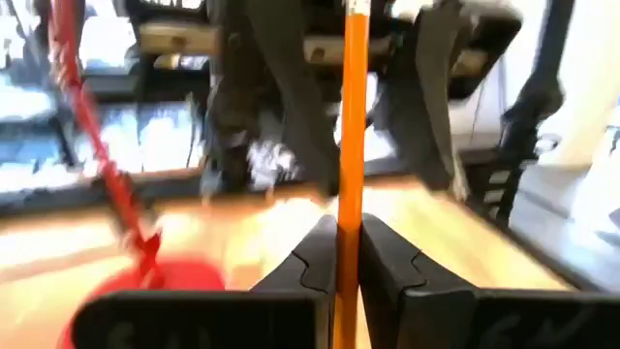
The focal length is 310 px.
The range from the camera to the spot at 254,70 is 14.4 cm.
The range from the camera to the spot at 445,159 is 11.6 cm.
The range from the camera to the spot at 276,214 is 49.3 cm.
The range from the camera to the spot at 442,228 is 45.6 cm.
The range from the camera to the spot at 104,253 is 40.1 cm.
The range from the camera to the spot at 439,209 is 50.5 cm.
